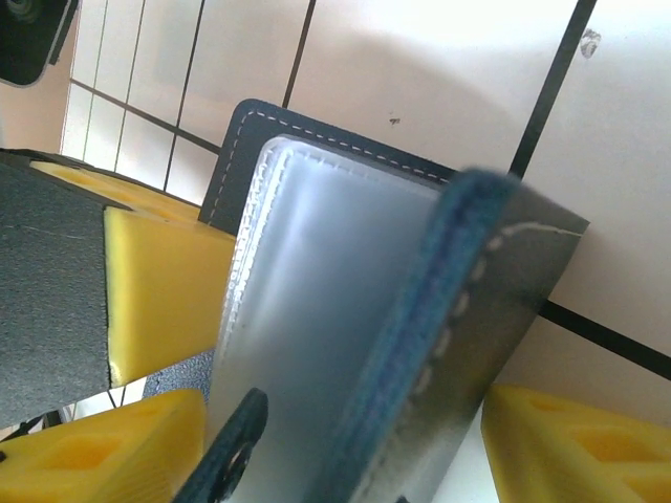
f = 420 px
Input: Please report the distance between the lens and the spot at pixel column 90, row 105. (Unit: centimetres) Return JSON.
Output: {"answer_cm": 37.6}
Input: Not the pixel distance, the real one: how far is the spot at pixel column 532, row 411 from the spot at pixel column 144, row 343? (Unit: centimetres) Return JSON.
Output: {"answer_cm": 7.4}
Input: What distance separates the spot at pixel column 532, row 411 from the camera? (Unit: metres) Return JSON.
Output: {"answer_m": 0.075}
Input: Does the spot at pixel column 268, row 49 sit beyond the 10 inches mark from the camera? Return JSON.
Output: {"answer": false}
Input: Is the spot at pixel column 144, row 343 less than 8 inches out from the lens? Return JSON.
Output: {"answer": true}
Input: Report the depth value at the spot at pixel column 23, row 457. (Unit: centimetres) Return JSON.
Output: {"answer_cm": 6.4}
